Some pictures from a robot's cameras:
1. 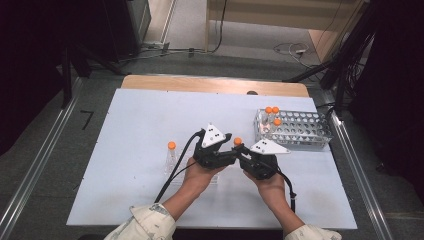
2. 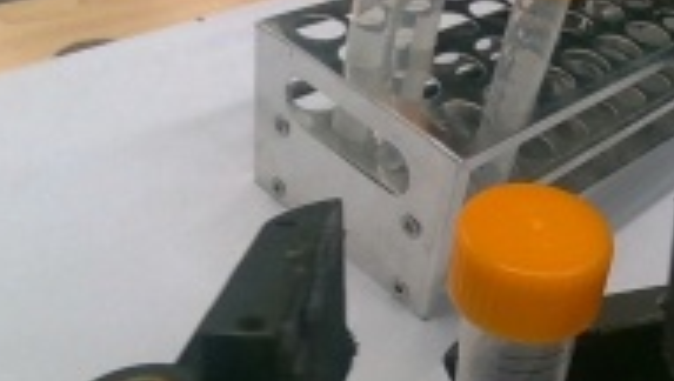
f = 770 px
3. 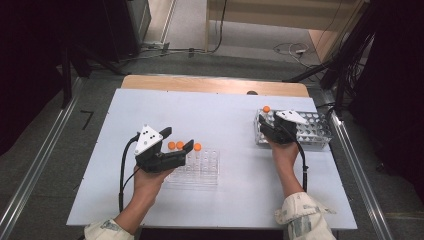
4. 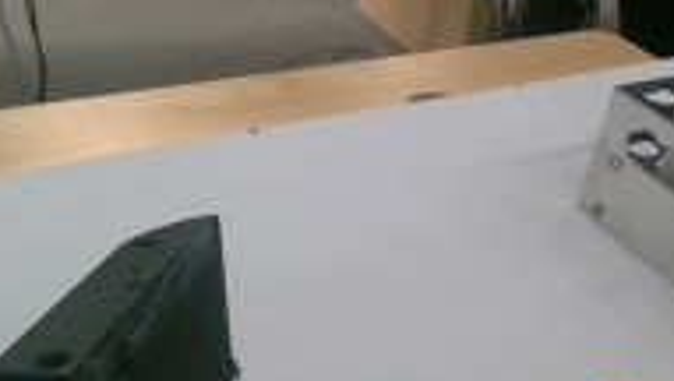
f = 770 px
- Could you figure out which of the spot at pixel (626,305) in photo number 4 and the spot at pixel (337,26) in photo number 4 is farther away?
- Looking at the spot at pixel (626,305) in photo number 4 and the spot at pixel (337,26) in photo number 4, the one further back is the spot at pixel (337,26) in photo number 4.
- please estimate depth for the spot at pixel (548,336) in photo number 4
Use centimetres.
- The z-distance from the camera to the spot at pixel (548,336) in photo number 4 is 32.7 centimeters.
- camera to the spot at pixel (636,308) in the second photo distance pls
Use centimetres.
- The range from the camera to the spot at pixel (636,308) in the second photo is 12.6 centimeters.
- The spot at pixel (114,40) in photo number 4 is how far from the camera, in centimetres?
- Relative to the camera, the spot at pixel (114,40) in photo number 4 sits at a depth of 214.3 centimeters.
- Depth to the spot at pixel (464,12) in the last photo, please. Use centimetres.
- In camera coordinates, the spot at pixel (464,12) in the last photo has a depth of 194.8 centimeters.
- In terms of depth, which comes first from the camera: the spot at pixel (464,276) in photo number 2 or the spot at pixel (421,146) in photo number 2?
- Of the spot at pixel (464,276) in photo number 2 and the spot at pixel (421,146) in photo number 2, the camera is closer to the spot at pixel (464,276) in photo number 2.
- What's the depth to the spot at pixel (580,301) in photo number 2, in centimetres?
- The distance from the camera to the spot at pixel (580,301) in photo number 2 comes out to 9.7 centimeters.
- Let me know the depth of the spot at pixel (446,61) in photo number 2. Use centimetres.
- Along the camera's viewing axis, the spot at pixel (446,61) in photo number 2 is 27.6 centimeters out.
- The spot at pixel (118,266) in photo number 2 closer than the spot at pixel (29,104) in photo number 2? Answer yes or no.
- yes
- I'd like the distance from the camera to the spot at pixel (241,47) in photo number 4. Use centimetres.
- The range from the camera to the spot at pixel (241,47) in photo number 4 is 218.9 centimeters.
